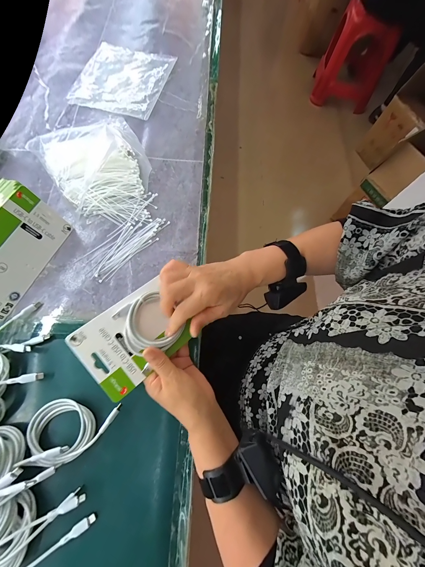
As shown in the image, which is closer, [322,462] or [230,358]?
[322,462]

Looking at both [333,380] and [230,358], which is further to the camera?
[230,358]

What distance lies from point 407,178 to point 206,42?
950mm

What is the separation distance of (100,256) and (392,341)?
16.63 inches

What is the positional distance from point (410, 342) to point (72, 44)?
941 mm

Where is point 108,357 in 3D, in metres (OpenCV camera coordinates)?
(-0.130, 0.092, 0.294)

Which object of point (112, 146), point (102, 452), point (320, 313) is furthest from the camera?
point (112, 146)

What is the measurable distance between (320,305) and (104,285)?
3.381 feet

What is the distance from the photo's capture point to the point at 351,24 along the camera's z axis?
1538 millimetres

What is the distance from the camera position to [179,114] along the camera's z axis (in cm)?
53.1

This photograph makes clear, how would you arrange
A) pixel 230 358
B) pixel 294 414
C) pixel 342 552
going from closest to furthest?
1. pixel 342 552
2. pixel 294 414
3. pixel 230 358

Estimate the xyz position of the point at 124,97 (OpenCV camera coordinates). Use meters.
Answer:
(-0.202, -0.428, 0.540)

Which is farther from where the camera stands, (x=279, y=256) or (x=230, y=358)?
(x=230, y=358)

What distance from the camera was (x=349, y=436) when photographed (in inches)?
7.75

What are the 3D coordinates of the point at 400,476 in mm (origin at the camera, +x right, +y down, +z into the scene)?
(126, 129, 157)

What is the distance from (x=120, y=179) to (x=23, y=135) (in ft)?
0.837

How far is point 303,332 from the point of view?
305 millimetres

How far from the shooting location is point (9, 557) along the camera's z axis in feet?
0.880

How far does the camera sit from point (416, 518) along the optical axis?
0.148 m

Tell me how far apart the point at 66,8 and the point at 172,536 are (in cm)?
122.2

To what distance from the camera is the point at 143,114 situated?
0.522 metres

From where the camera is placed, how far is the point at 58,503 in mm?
301

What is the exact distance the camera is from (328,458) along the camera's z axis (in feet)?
0.640
